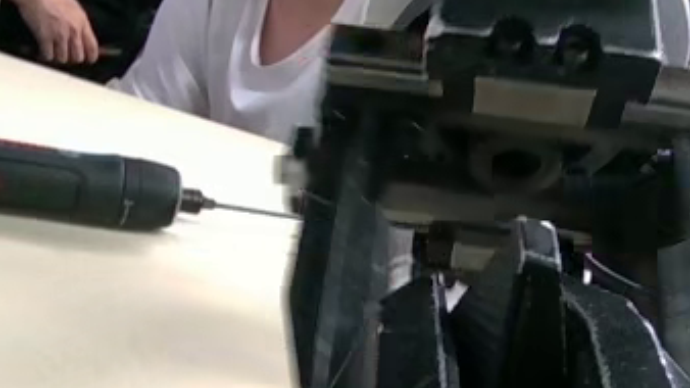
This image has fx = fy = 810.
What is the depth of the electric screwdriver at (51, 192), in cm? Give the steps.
True size ≈ 3.9 cm
Opposite edges: (48, 218), (58, 149)
Size in the image = √((58 − 48)² + (218 − 149)²) = 70 px
Distance from the camera = focal length × true size ÷ size in the image = 810 × 3.9 ÷ 70 = 45.1 cm
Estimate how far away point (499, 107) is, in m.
0.12
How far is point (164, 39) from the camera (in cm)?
87.7
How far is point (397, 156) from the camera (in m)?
0.13
